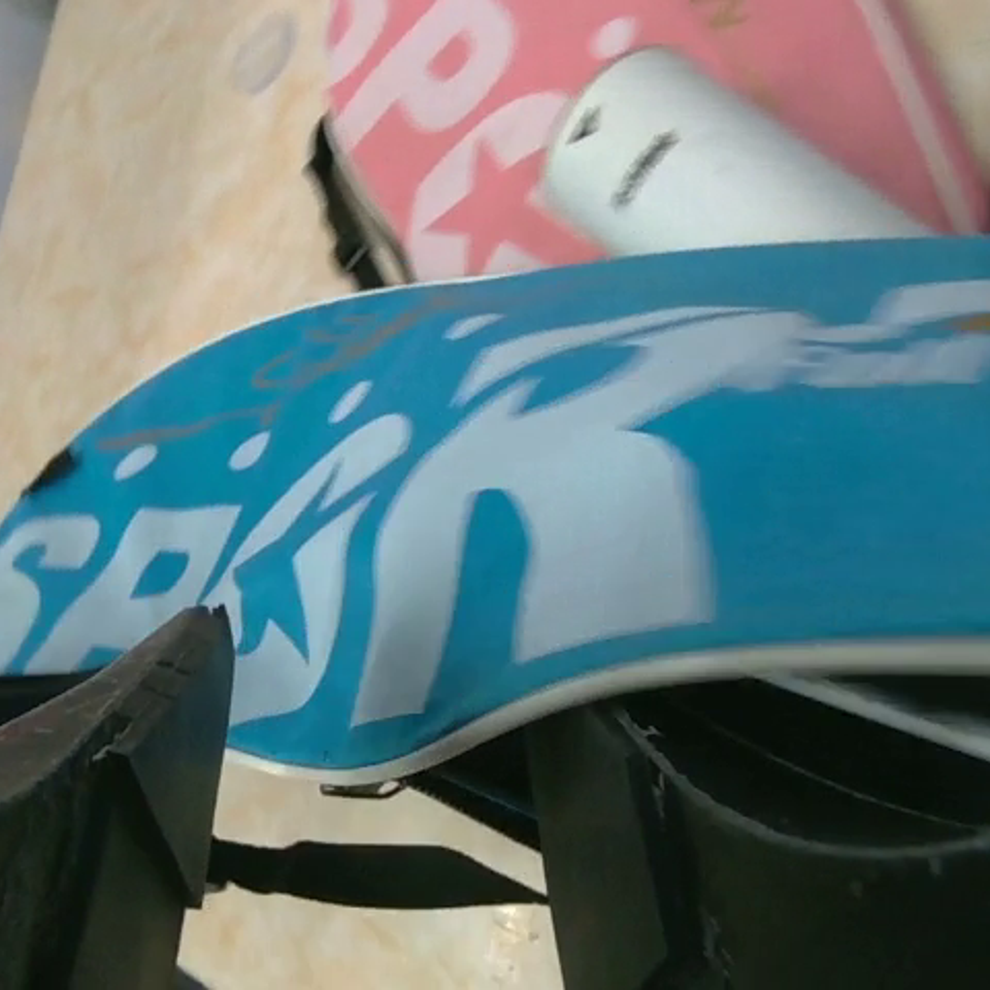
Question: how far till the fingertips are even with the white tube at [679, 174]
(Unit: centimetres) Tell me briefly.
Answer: 16.7 cm in the pointing direction.

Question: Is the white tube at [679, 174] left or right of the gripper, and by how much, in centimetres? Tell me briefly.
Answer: Looks like 9.1 cm to the right.

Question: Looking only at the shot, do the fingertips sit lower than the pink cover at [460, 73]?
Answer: Yes.

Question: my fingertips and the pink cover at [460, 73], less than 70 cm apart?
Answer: yes

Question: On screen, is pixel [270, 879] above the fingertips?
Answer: No.

